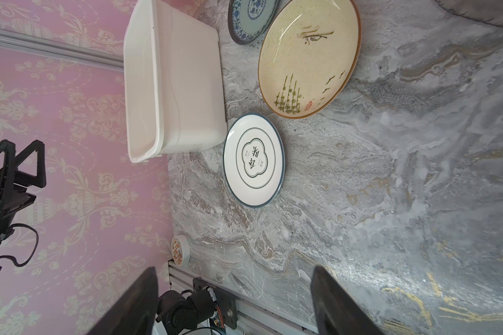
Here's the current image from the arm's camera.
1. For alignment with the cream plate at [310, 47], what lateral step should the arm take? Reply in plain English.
12.5 cm to the right to line up with the cream plate at [310, 47].
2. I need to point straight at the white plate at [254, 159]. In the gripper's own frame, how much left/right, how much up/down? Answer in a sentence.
To line the gripper up with the white plate at [254, 159] in its own frame, it should move 4.5 cm to the right and 12.6 cm down.
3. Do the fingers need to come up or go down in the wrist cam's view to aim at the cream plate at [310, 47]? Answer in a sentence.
Nudge it up.
